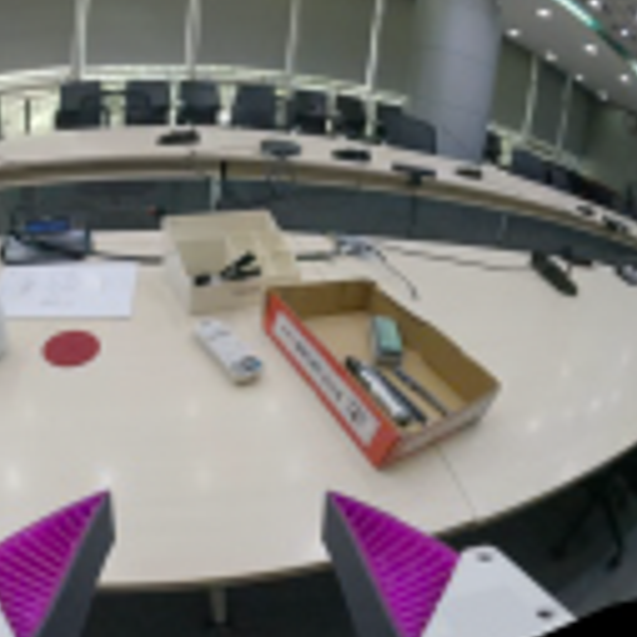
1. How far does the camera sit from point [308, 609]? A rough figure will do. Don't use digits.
One hundred sixteen centimetres.
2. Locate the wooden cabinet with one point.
Not in view.
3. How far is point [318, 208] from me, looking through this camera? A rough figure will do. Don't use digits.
Two hundred fifty-eight centimetres.
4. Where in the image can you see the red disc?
[72, 348]
